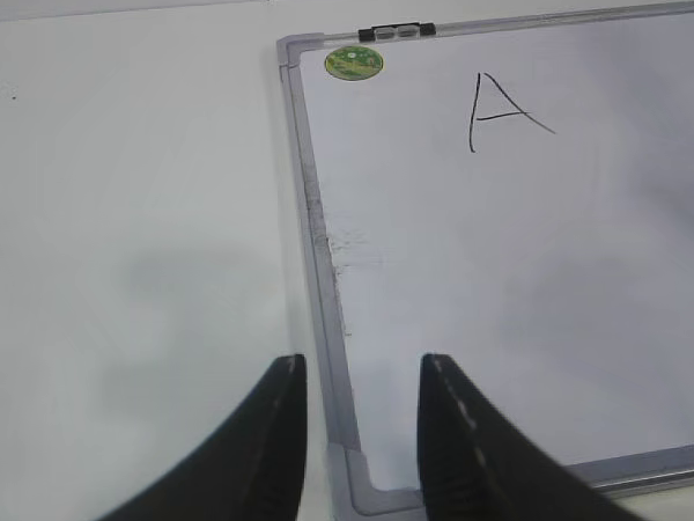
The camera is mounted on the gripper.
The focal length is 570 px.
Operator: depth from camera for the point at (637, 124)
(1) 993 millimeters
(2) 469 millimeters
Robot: (2) 469 millimeters
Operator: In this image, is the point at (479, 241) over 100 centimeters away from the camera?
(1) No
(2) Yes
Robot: (1) No
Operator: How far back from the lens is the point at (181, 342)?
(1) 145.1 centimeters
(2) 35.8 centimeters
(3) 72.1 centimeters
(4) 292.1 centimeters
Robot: (2) 35.8 centimeters
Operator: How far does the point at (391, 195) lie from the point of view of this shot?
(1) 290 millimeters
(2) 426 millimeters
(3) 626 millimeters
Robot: (2) 426 millimeters
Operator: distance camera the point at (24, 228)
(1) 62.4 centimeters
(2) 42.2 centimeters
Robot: (2) 42.2 centimeters
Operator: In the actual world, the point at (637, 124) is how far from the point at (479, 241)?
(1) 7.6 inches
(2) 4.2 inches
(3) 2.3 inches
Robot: (1) 7.6 inches
